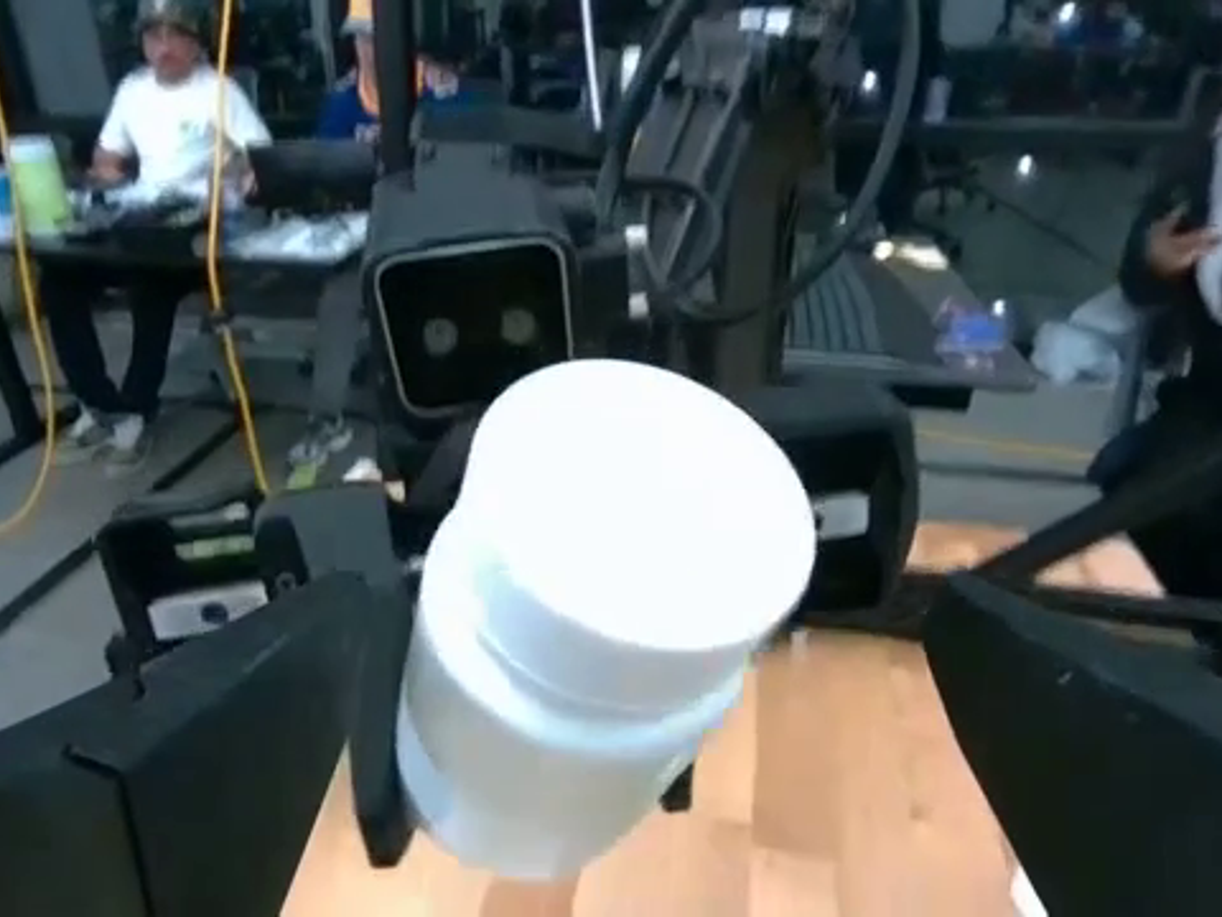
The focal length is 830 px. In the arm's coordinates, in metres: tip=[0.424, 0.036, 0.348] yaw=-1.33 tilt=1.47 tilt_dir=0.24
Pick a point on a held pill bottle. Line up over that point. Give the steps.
Held pill bottle: at (591, 612)
Spot straight below the gripper: (623, 610)
Offset right in the image ~ -0.006 m
Offset up in the image ~ -0.027 m
Image right, in the arm's axes = (cos(yaw), sin(yaw)) = (cos(-1.33), sin(-1.33)) = (0.238, -0.971)
Image up, in the arm's axes = (-sin(yaw), cos(yaw)) = (0.971, 0.238)
Move = offset right * image right + offset up * image up = -0.006 * (0.238, -0.971) + (-0.027) * (0.971, 0.238) = (-0.028, -0.001) m
New position = tip + move = (0.424, 0.036) + (-0.028, -0.001) = (0.396, 0.035) m
Distance to move = sqrt((-0.028)**2 + (-0.001)**2) = 0.028 m
Lined up before moving (within 0.02 m)? 0.028 >= 0.02, so no
